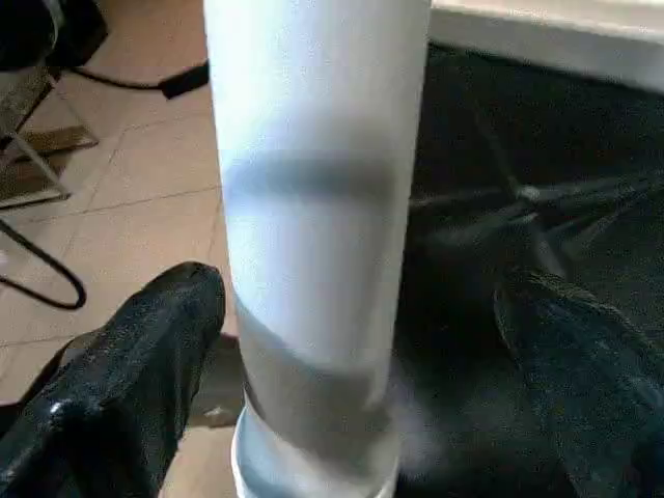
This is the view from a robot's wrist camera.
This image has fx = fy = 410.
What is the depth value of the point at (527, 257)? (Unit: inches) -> 9.4 inches
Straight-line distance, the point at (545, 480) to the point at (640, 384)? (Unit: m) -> 0.138 metres
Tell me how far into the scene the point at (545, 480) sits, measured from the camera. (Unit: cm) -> 16.7 centimetres
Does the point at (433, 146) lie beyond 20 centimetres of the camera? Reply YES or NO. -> YES
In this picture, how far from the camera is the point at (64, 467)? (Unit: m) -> 0.053 metres
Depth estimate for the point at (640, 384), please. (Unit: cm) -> 5.9 centimetres
